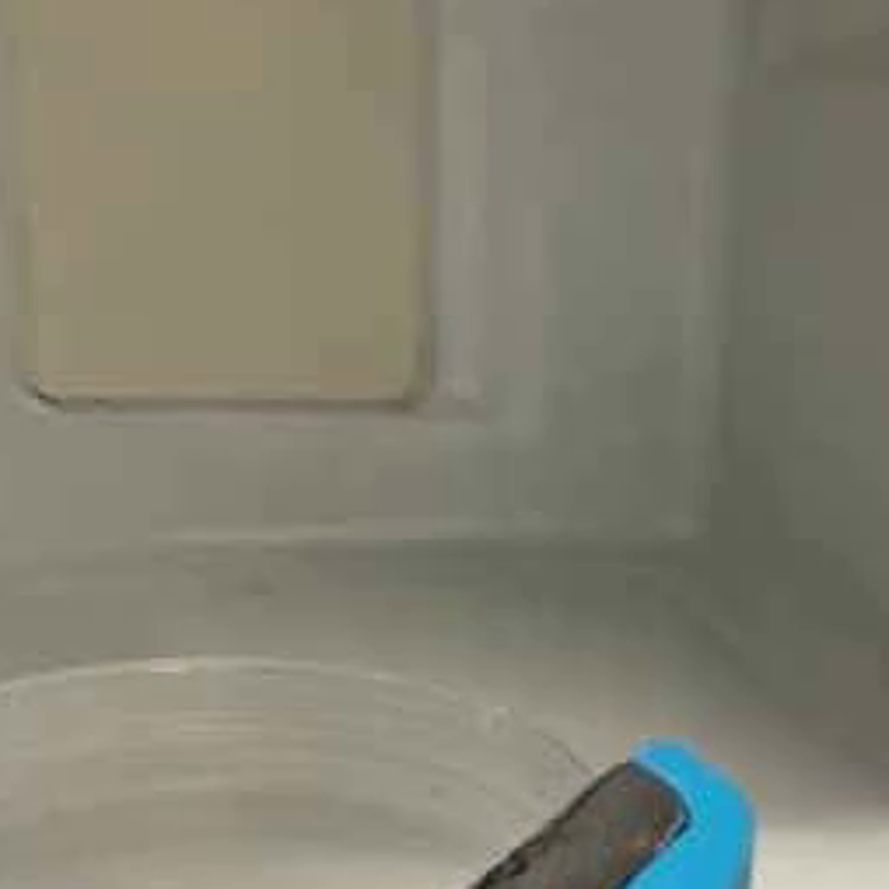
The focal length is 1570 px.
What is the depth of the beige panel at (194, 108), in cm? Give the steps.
Real span ≈ 9.9 cm
Edges: (5, 108), (435, 108)
Span in the image = 435 - 5 = 430 px
Depth = focal length · real span / span in the image = 1570 · 9.9 / 430 = 36.1 cm
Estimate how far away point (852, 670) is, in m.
0.324
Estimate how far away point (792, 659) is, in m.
0.332
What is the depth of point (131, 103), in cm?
37.4
